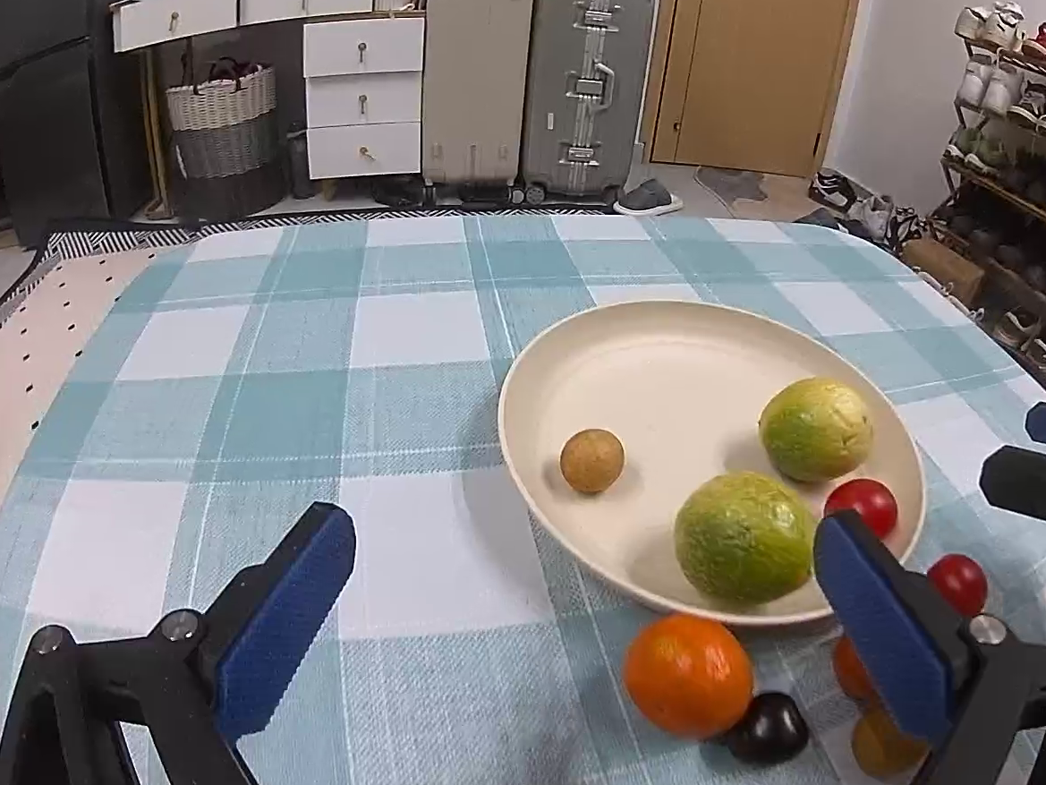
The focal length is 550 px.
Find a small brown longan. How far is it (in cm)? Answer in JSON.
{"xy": [590, 460], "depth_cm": 21.4}
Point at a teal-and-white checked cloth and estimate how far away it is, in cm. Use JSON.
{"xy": [455, 751], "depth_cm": 13.4}
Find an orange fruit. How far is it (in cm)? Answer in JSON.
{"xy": [684, 670], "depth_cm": 13.1}
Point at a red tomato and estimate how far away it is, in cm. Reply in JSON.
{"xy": [858, 492], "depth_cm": 20.0}
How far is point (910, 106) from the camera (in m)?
1.818
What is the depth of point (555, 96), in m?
1.479
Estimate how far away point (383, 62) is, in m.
1.307
